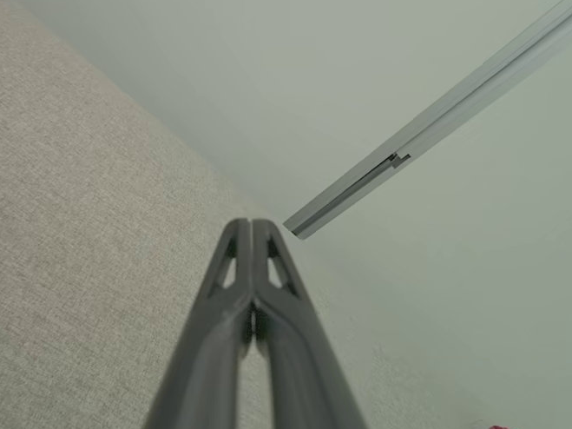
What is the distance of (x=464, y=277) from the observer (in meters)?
0.925

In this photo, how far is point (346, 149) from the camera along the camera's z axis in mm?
750

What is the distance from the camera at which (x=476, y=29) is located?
636 millimetres

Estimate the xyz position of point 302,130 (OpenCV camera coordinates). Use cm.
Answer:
(2.7, -14.3, 72.5)

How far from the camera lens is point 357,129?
0.727m

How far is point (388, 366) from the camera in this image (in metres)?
0.456

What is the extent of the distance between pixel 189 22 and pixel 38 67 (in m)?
0.344

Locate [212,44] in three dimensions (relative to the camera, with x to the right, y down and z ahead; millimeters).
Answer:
(-114, -260, 630)

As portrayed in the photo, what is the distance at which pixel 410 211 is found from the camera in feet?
2.738

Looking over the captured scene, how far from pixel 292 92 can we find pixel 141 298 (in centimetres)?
50.9

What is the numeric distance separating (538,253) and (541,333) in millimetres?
236

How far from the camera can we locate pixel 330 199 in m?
0.814

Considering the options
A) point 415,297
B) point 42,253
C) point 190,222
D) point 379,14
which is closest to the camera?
point 42,253

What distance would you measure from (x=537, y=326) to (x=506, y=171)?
0.418 meters

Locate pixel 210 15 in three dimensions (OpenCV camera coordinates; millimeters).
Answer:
(-113, -296, 605)

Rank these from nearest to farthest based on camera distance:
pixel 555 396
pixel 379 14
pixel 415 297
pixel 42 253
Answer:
pixel 42 253 → pixel 379 14 → pixel 415 297 → pixel 555 396

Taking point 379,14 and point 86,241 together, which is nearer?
point 86,241

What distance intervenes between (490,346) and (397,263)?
0.334 meters

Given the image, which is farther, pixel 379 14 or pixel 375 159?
pixel 375 159

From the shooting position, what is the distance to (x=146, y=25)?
60.9 centimetres

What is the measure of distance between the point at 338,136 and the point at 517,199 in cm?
36.0

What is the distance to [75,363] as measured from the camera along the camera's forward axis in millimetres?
197
